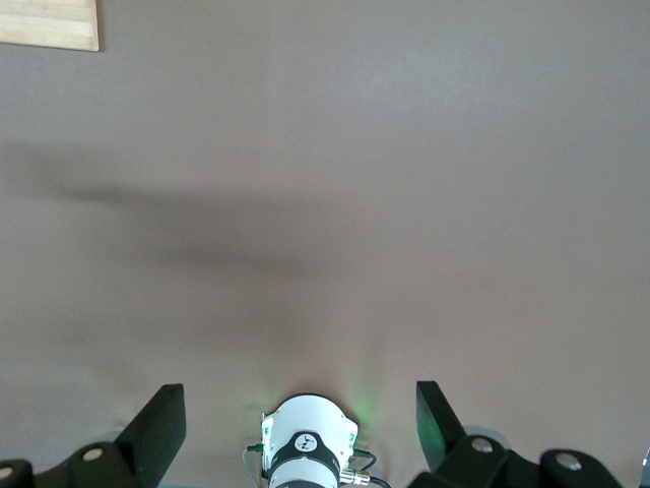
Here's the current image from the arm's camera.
distance camera pixel (223, 173) Answer: approximately 25.3 inches
Kindly provide the distance between pixel (222, 199) and pixel (140, 270). Answer: approximately 8.1 inches
Is it the case that pixel (313, 45) lies farther from the camera than pixel (238, 358)? Yes or no? Answer: no
what is distance of pixel (179, 249) to the camera Answer: approximately 26.9 inches
Roughly how far is pixel (179, 249) from pixel (223, 173) in the actual scene? Answer: approximately 6.3 inches
How far from pixel (393, 227) is pixel (313, 45)? Answer: approximately 12.1 inches
